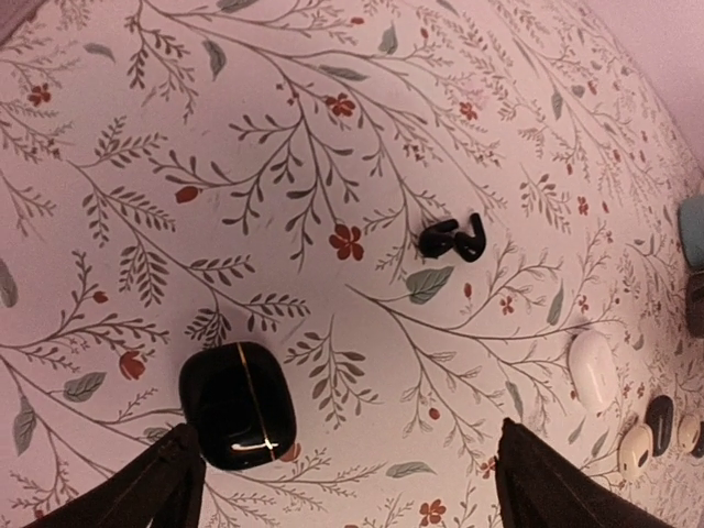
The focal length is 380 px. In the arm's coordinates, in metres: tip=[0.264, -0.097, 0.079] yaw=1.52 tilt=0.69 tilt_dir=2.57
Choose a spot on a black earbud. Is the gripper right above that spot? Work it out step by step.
Black earbud: at (470, 248)
Where the gripper would land: (298, 403)
Offset right in the image ≈ 0.097 m
Offset up in the image ≈ 0.072 m
Image right, in the arm's axes = (cos(yaw), sin(yaw)) = (cos(1.52), sin(1.52)) = (0.051, 0.999)
Image up, in the arm's axes = (-sin(yaw), cos(yaw)) = (-0.999, 0.051)
Move = offset right · image right + offset up · image up = 0.097 · (0.051, 0.999) + 0.072 · (-0.999, 0.051) = (-0.067, 0.101) m
Target = tip + move = (0.264, -0.097) + (-0.067, 0.101) = (0.197, 0.004) m
Distance to move = √((-0.067)² + 0.101²) = 0.121 m
Lined up (within 0.02 m)? 0.121 ≥ 0.02, so no
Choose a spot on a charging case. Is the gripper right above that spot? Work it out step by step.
Charging case: at (590, 362)
Where the gripper would land: (298, 403)
Offset right in the image ≈ 0.198 m
Offset up in the image ≈ -0.003 m
Image right, in the arm's axes = (cos(yaw), sin(yaw)) = (cos(1.52), sin(1.52)) = (0.051, 0.999)
Image up, in the arm's axes = (-sin(yaw), cos(yaw)) = (-0.999, 0.051)
Move = offset right · image right + offset up · image up = 0.198 · (0.051, 0.999) + (-0.003) · (-0.999, 0.051) = (0.013, 0.198) m
Target = tip + move = (0.264, -0.097) + (0.013, 0.198) = (0.277, 0.101) m
Distance to move = √(0.013² + 0.198²) = 0.198 m
Lined up (within 0.02 m)? 0.198 ≥ 0.02, so no
